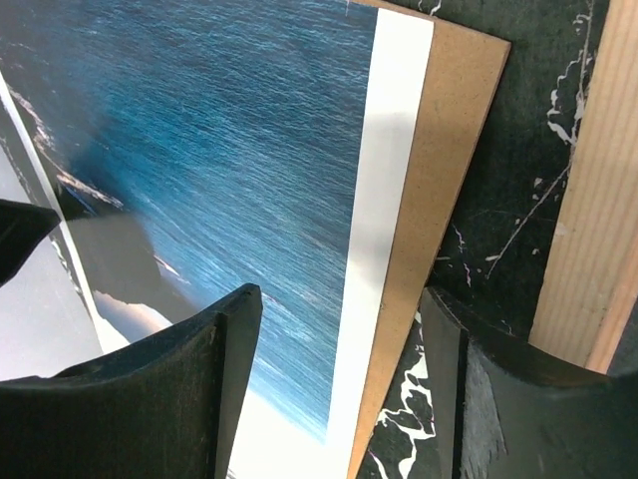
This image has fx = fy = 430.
Please give distance of point (295, 189) from point (445, 293). (Unit: centimetres)
7.1
Compared with point (445, 293), is point (295, 189) farther from the camera? Return a boolean.
True
How much more distant from the viewpoint is point (44, 320) than point (618, 296) (centimetres)?
38.1
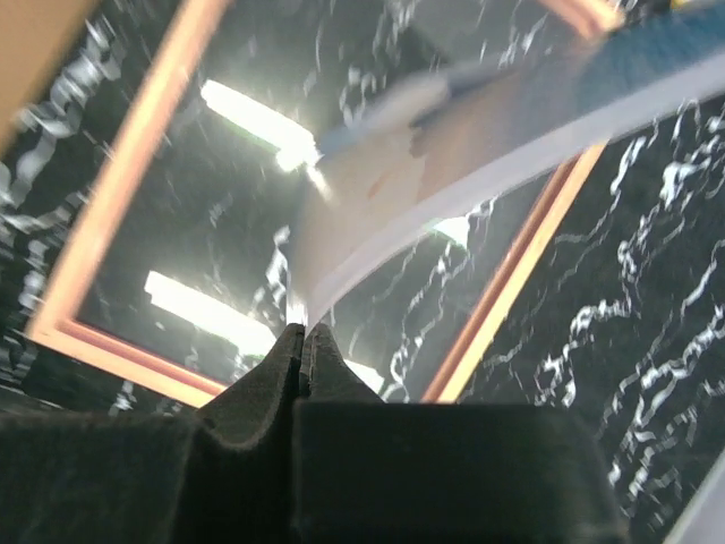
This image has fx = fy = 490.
Please give distance of point (632, 485) from point (414, 81). (Unit: centimetres)
47.3
Compared with point (189, 407), is point (632, 485) farther from the camera? Return a boolean.
True
How much more distant from the viewpoint is point (624, 433) than point (222, 308) (centimetres)?
12.5
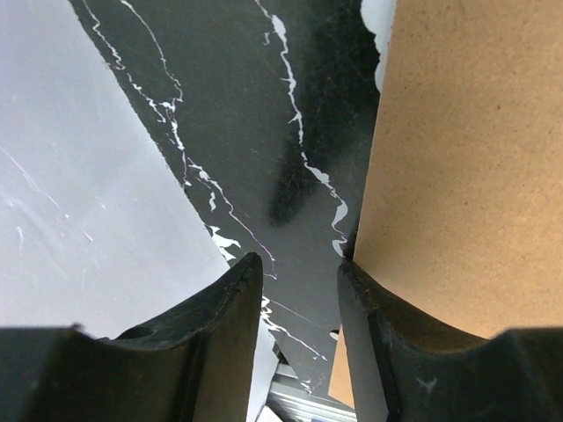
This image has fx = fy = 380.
Please give distance of point (511, 301) from point (183, 61). (Unit: centimetres)
13.2
Compared with point (311, 139), is point (4, 247) farther from the camera? Return a boolean.
True
How much more distant from the viewpoint is point (511, 301) than point (220, 74) (centimetres)?
3.0
